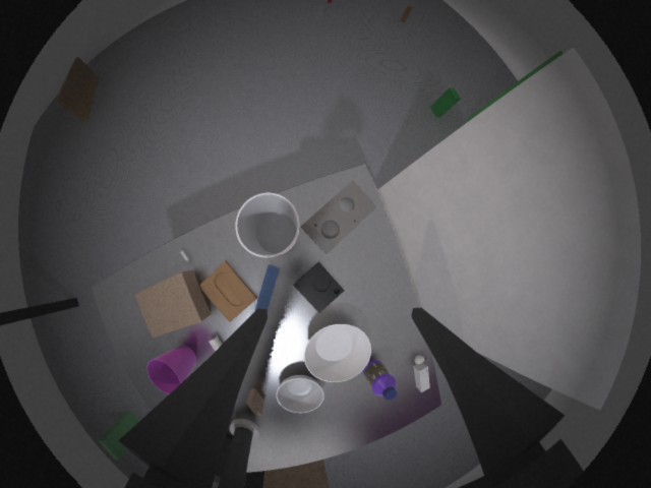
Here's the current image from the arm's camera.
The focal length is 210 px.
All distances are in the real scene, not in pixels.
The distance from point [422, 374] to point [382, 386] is 0.170 m.
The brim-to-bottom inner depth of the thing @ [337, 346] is 0.054 m.
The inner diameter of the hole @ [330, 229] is 0.042 m.
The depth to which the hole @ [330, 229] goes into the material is 0.013 m.
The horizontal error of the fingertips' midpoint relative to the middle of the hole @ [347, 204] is 0.170 m.
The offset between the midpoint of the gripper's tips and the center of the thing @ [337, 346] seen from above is 0.192 m.
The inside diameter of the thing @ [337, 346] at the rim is 0.145 m.
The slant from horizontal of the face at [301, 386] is 0 deg.
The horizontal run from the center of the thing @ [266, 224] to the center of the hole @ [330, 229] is 0.121 m.
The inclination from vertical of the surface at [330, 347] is 90 deg.
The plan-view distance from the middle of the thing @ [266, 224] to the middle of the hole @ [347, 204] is 0.173 m.
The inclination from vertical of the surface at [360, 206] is 90 deg.
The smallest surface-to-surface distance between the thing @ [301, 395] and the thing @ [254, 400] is 0.055 m.
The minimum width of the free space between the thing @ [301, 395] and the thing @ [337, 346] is 0.023 m.
